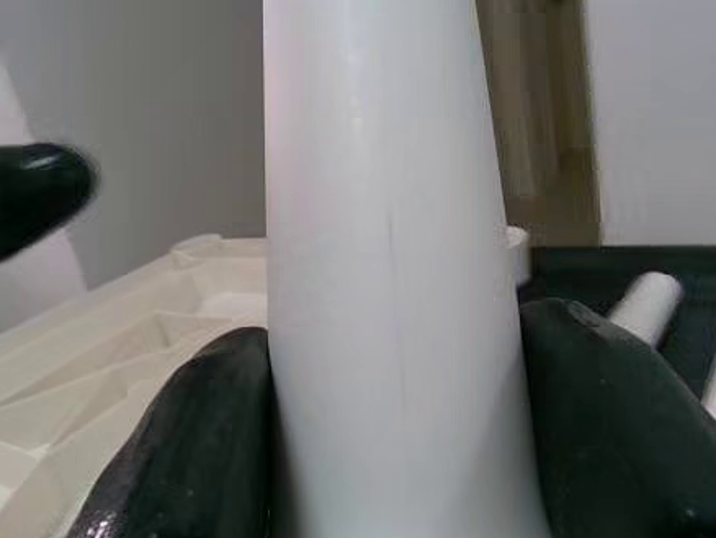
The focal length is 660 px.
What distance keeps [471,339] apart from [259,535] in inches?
1.31

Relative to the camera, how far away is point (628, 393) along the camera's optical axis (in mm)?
65

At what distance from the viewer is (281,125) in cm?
8.5

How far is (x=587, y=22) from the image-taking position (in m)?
0.596

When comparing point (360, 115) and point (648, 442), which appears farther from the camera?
point (360, 115)

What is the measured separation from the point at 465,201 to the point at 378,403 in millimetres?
27

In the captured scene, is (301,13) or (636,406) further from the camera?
(301,13)

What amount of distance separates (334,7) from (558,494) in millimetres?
64

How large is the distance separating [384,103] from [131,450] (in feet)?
0.161

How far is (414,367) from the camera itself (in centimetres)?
7.6

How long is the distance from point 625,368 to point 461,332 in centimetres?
1.8

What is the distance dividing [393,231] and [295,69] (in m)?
0.025

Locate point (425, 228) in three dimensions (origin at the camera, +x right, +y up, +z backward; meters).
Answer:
(0.008, 0.005, -0.079)

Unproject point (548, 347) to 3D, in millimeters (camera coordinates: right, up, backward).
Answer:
(22, -9, -77)

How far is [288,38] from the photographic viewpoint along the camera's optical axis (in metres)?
0.085

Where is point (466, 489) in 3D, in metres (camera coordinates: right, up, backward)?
(0.012, -0.025, -0.074)

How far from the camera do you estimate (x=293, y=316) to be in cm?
8.1

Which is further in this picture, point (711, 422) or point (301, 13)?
point (301, 13)

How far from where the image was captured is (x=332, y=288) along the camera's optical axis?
7.9cm

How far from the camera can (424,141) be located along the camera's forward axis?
0.081 metres

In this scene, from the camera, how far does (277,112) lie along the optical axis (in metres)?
0.086
